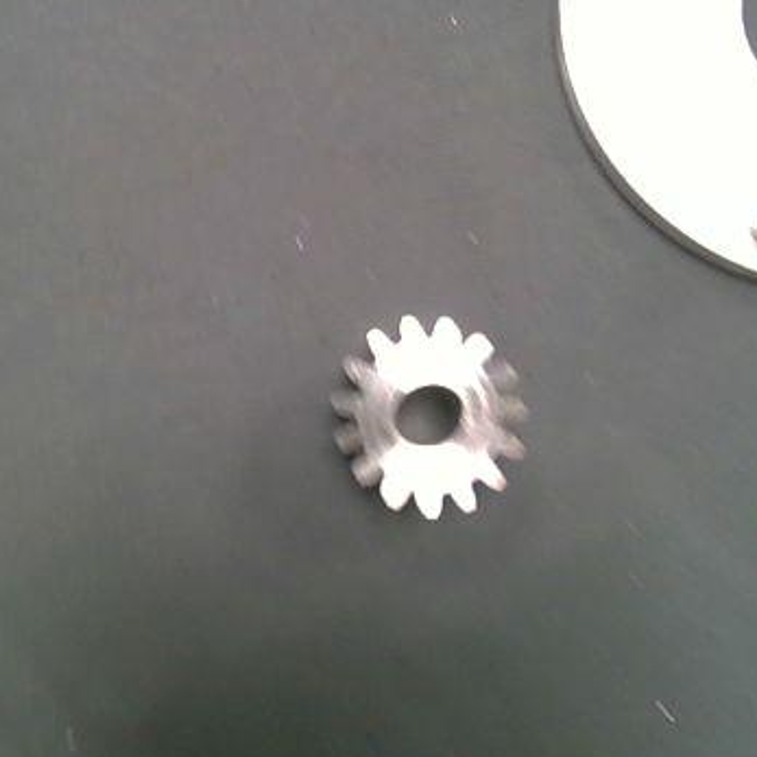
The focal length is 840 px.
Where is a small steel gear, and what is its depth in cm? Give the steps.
Position in the image: (428, 415)
Opposite edges: (377, 485), (490, 343)
Size in pixels = √((490 - 377)² + (485 - 343)²) = 181 px
True size ≈ 4.1 cm
Distance from the camera = focal length · true size / size in pixels = 840 · 4.1 / 181 = 19.0 cm
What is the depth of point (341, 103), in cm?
21.1
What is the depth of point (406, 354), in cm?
19.3
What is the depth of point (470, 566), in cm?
19.8
